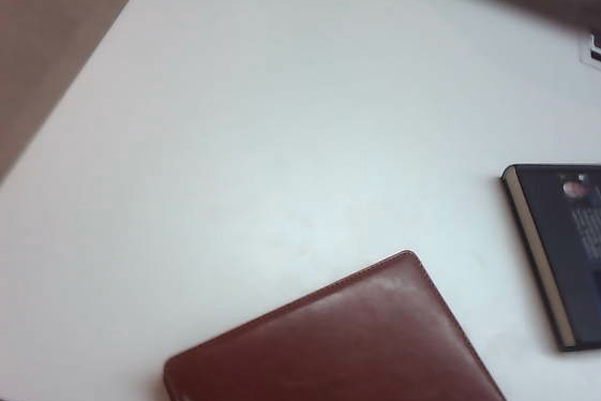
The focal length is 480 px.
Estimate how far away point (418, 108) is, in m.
0.515
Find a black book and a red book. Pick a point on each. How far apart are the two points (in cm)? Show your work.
Black book: pixel (583, 246), depth ≈ 44.5 cm
Red book: pixel (346, 374), depth ≈ 35.0 cm
Offset in the image plane ≈ 24.4 cm
Depth offset = 44.5 - 35.0 = 9.5 cm
Total distance = √(offset in the image plane² + depth offset²) = √(24.4² + 9.5²) = 26.2 cm
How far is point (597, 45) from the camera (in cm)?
62.6
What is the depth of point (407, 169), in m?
0.475
